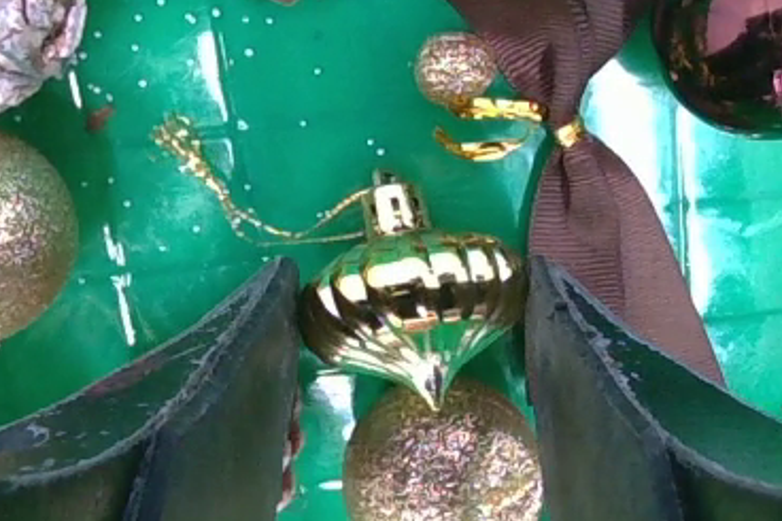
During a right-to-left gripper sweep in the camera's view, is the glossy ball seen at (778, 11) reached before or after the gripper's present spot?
before

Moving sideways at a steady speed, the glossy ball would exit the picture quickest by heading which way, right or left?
right

